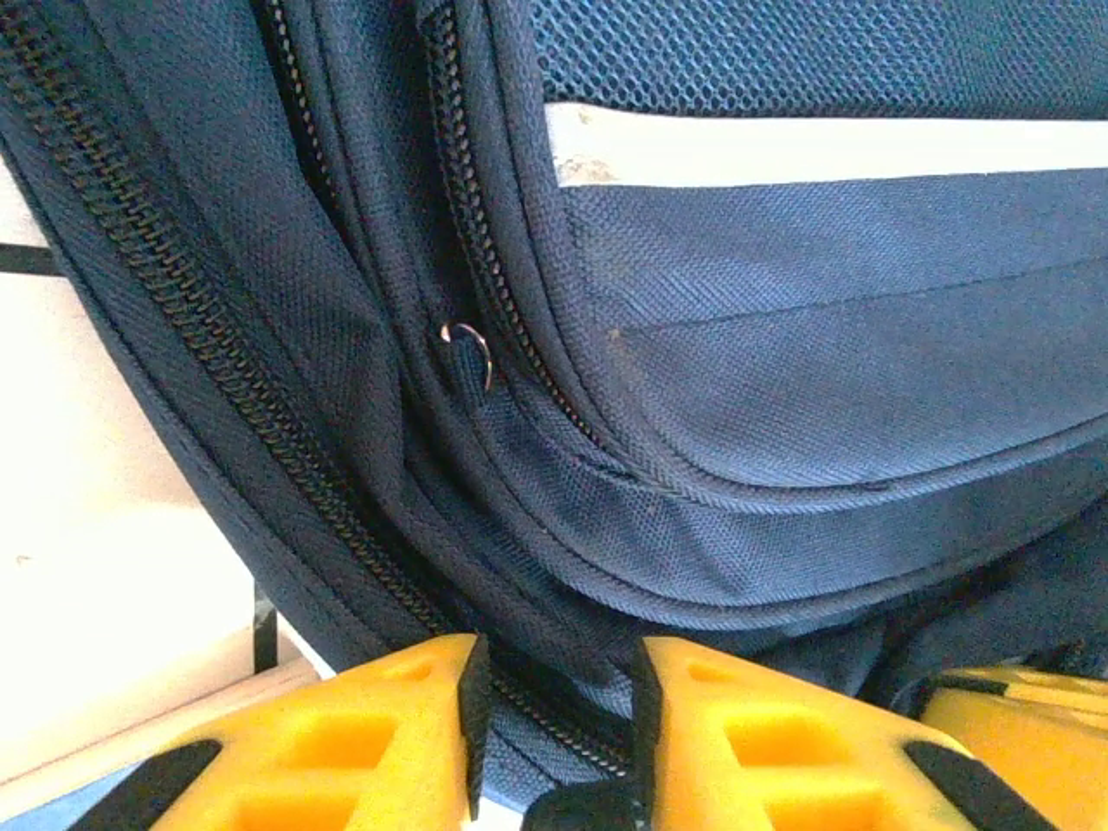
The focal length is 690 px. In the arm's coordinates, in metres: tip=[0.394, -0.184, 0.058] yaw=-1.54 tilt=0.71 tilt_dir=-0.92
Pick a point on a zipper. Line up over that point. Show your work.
Zipper: pixel (59, 108)
Spot straight below the gripper: (526, 647)
Offset right in the image ~ -0.054 m
Offset up in the image ~ 0.072 m
Image right, in the arm's axes = (cos(yaw), sin(yaw)) = (cos(-1.54), sin(-1.54)) = (0.031, -1.000)
Image up, in the arm's axes = (-sin(yaw), cos(yaw)) = (1.000, 0.031)
Move = offset right * image right + offset up * image up = -0.054 * (0.031, -1.000) + 0.072 * (1.000, 0.031) = (0.070, 0.056) m
Target = tip + move = (0.394, -0.184) + (0.070, 0.056) = (0.464, -0.128) m
Length of the move = sqrt(0.070**2 + 0.056**2) = 0.090 m
Lined up to begin with (within 0.02 m)? 0.090 >= 0.02, so no
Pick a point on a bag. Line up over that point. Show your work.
Bag: pixel (572, 329)
Spot straight below the gripper: (526, 647)
Offset right in the image ~ -0.003 m
Offset up in the image ~ 0.046 m
Image right, in the arm's axes = (cos(yaw), sin(yaw)) = (cos(-1.54), sin(-1.54)) = (0.031, -1.000)
Image up, in the arm's axes = (-sin(yaw), cos(yaw)) = (1.000, 0.031)
Move = offset right * image right + offset up * image up = -0.003 * (0.031, -1.000) + 0.046 * (1.000, 0.031) = (0.046, 0.004) m
Target = tip + move = (0.394, -0.184) + (0.046, 0.004) = (0.440, -0.180) m
Length of the move = sqrt(0.046**2 + 0.004**2) = 0.046 m
Lined up to begin with (within 0.02 m)? 0.046 >= 0.02, so no
